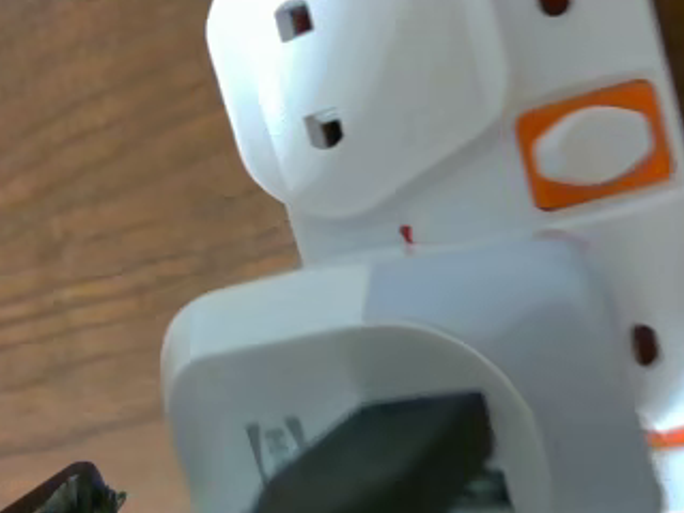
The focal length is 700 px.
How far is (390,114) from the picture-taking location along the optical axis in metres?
0.108

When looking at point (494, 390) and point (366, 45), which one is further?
point (366, 45)

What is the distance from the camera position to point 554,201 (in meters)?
0.104

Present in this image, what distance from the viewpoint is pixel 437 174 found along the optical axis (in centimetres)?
10.8

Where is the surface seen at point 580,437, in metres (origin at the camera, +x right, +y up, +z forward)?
(0.027, -0.021, 0.077)

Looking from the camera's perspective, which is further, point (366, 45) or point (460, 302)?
point (366, 45)

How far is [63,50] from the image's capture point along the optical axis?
0.552 feet

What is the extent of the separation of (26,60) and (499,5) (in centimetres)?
12.4

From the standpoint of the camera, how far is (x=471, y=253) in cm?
8.9

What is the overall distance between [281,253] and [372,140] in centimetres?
5.1

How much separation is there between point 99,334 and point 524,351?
0.430ft

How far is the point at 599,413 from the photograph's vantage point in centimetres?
7.8

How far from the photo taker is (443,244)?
11.2 centimetres

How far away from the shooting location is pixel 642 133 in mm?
101

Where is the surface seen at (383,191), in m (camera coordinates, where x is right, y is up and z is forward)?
(0.007, 0.011, 0.112)

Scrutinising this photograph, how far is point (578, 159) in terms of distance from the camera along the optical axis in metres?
0.102

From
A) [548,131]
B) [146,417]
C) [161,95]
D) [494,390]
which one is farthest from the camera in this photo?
[146,417]

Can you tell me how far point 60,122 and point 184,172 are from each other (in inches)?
1.45

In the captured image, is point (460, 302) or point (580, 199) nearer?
point (460, 302)

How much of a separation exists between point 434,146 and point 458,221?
0.041ft

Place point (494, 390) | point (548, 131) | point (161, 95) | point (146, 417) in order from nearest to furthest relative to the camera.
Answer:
1. point (494, 390)
2. point (548, 131)
3. point (161, 95)
4. point (146, 417)

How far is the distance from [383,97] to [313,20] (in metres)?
0.017

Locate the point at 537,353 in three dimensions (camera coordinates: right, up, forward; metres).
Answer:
(0.023, -0.011, 0.079)
